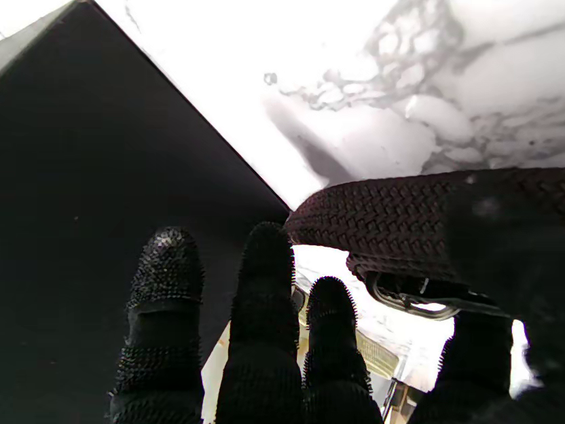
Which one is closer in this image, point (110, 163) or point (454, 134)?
point (454, 134)

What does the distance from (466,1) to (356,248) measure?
82 millimetres

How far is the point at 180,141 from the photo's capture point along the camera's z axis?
16.9cm

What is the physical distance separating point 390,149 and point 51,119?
0.378ft

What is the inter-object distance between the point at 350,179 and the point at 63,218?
0.352ft

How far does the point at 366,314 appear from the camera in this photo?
16.22 inches

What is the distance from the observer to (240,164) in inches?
7.72

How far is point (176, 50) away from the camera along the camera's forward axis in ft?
0.470

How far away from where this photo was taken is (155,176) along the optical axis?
0.540 feet

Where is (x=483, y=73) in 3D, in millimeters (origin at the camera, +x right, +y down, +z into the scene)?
(48, -33, 82)

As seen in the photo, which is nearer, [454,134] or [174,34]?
[454,134]

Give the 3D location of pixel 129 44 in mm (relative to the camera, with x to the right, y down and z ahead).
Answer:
(-57, -63, 147)

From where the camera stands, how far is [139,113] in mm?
153

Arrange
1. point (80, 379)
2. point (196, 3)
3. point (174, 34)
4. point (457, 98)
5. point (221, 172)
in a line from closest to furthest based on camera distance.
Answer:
point (457, 98) → point (196, 3) → point (174, 34) → point (80, 379) → point (221, 172)

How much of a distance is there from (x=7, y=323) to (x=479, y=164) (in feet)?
0.537

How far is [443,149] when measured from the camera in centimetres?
11.2

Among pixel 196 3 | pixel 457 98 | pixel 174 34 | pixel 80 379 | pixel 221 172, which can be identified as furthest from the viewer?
pixel 221 172

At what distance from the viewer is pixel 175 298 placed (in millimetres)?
106

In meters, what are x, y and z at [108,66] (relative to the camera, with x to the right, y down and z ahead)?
(-0.062, -0.053, 0.143)

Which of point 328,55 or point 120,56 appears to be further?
point 120,56

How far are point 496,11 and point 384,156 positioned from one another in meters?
0.065

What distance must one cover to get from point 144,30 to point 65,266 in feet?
0.298

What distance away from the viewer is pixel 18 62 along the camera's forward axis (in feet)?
0.424
